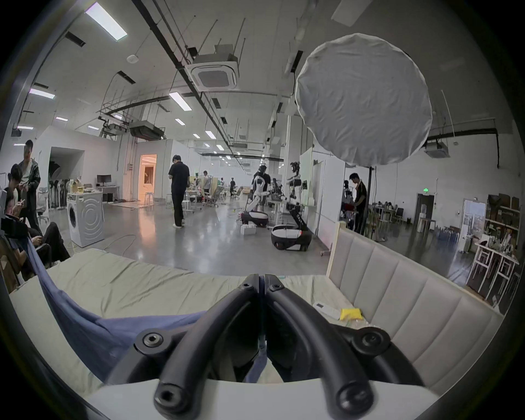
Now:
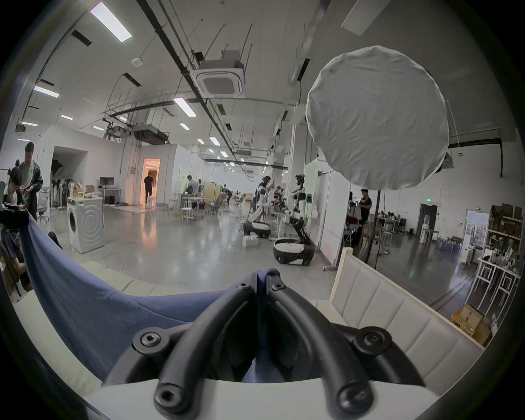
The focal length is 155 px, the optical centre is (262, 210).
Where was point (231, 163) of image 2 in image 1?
[228, 157]
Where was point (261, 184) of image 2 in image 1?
[257, 174]
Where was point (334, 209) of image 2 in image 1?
[330, 195]
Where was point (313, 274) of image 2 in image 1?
[311, 259]
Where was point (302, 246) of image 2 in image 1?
[299, 232]
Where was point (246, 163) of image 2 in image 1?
[243, 157]
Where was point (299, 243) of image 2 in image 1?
[296, 229]
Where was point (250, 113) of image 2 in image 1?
[245, 106]
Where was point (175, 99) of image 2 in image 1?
[171, 94]
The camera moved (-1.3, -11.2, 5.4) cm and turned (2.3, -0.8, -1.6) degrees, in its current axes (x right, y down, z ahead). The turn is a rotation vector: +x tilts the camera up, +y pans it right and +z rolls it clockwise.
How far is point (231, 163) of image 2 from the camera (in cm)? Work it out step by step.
In image 1: (228, 157)
Lens distortion: small
With the camera's turn undone = (228, 157) rotated by (-2.3, 0.8, 1.6) degrees = (232, 163)
Shift in x = 232 - 231 = 1 px, too small to triangulate
Depth by eye ≈ 684.9 cm
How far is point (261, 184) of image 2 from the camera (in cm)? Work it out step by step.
In image 1: (257, 174)
Lens distortion: small
With the camera's turn undone = (257, 174) rotated by (-2.3, 0.8, 1.6) degrees = (260, 180)
Shift in y = 180 - 184 = -4 px, too small to triangulate
Depth by eye ≈ 400.7 cm
